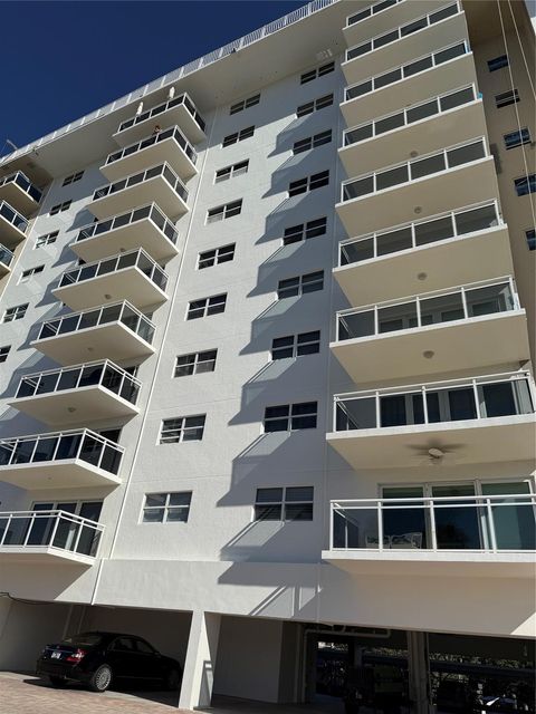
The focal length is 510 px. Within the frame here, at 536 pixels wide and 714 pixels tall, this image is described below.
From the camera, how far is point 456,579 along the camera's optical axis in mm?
10523

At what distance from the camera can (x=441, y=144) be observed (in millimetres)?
17141

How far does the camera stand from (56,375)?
1888cm

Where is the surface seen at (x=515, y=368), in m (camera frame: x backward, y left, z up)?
(-12.44, -6.03, -0.29)

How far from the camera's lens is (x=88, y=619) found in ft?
58.9

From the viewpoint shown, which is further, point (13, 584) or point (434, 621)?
point (13, 584)

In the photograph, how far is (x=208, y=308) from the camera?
19.1 meters

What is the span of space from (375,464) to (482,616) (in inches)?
157

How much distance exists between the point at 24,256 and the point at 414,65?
21.8m

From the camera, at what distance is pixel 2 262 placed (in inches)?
1083

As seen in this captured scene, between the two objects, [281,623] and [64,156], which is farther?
[64,156]

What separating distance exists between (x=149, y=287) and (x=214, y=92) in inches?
508

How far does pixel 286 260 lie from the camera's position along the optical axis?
1817 cm

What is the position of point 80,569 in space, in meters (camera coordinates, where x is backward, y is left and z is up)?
(-15.16, 5.56, -6.32)

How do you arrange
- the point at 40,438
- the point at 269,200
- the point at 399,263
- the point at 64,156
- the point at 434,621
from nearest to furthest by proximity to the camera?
1. the point at 434,621
2. the point at 399,263
3. the point at 40,438
4. the point at 269,200
5. the point at 64,156

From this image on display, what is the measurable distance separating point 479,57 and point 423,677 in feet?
72.6

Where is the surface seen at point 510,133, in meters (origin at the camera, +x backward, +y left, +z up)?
(-17.56, -8.36, 7.70)

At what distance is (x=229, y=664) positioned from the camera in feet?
47.7

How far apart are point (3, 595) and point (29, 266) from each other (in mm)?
17502

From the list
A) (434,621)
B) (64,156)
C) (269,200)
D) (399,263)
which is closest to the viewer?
(434,621)

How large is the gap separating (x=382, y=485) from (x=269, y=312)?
7.14 m

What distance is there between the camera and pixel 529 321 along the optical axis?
13.6 m

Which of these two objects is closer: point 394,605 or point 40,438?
point 394,605
